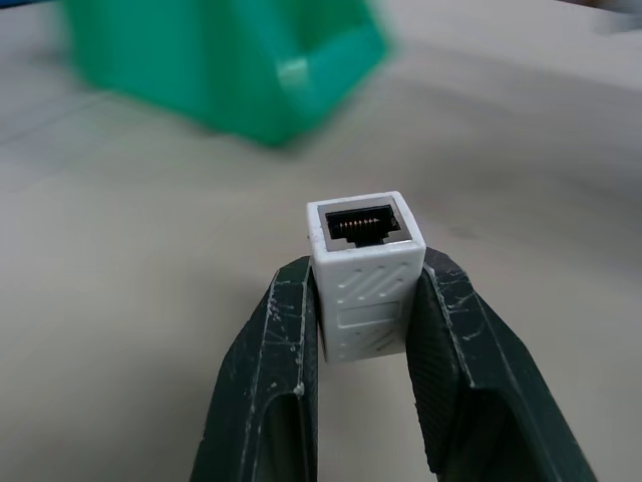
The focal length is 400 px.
1. Ignore everything else; how wide is the white coupler at (365, 271)?
2.1cm wide.
2. How big is the white coupler at (365, 271) along its longest side?
About 3.6cm, I think.
